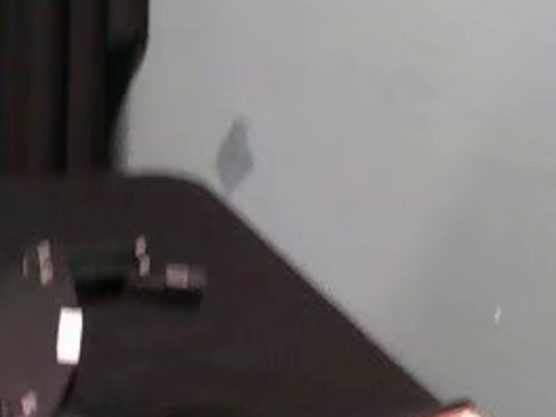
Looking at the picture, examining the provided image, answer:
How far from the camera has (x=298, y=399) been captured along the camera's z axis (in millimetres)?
526

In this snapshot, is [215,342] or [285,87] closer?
[215,342]

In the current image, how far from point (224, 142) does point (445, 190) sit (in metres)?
0.307

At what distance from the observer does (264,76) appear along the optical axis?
0.724 m

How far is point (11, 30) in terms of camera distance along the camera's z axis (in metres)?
0.887

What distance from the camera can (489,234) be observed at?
20.08 inches

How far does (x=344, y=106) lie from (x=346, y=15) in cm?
6.6

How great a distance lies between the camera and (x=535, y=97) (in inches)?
18.46

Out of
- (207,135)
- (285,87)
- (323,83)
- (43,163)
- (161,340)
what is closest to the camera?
(161,340)

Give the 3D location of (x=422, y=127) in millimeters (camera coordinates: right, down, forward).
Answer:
(95, -53, 554)

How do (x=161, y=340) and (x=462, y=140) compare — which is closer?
(x=462, y=140)

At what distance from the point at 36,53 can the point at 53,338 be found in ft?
2.113

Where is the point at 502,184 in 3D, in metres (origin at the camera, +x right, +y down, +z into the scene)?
(0.133, -0.014, 0.496)

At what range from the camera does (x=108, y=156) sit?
1.019 m

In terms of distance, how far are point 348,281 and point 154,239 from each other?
17.1 cm

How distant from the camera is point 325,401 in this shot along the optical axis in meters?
0.528

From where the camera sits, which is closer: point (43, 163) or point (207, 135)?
point (207, 135)

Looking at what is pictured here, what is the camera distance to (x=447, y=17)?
0.525m

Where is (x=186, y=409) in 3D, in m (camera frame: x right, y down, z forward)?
(-0.056, 0.122, 0.499)

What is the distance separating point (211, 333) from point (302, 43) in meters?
0.245

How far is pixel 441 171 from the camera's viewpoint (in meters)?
0.541

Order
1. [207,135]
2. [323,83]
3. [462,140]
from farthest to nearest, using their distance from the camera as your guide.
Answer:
1. [207,135]
2. [323,83]
3. [462,140]

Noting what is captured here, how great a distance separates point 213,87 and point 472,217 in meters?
0.360
